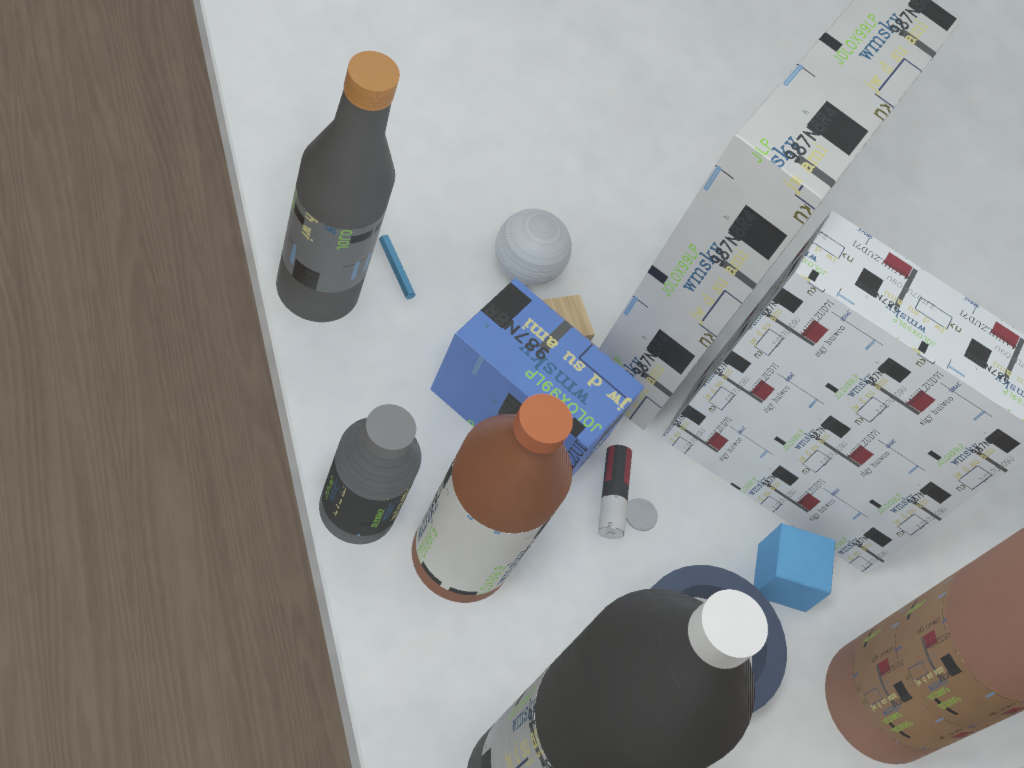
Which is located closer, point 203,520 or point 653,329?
point 653,329

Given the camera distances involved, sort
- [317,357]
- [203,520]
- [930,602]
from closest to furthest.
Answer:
[930,602]
[317,357]
[203,520]

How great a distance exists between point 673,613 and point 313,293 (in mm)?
412

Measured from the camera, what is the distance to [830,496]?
3.036ft

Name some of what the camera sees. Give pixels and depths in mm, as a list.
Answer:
- ball [533,246]: 968 mm
- bottle [341,197]: 829 mm

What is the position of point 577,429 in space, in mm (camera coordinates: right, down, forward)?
(42, 29, 871)

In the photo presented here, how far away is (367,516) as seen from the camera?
0.839 metres

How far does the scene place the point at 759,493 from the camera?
96.5 cm

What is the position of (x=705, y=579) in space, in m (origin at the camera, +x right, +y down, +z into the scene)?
(0.130, 0.131, 0.906)

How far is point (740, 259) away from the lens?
805mm

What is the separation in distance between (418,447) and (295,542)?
91.6 centimetres

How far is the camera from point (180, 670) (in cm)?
158.7

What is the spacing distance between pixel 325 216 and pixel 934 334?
0.377 meters

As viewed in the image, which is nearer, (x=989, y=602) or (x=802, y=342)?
(x=989, y=602)

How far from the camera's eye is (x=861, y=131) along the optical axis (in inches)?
30.30

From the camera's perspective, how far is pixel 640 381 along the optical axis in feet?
3.088

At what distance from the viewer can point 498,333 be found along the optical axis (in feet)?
2.920

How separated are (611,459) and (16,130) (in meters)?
1.276
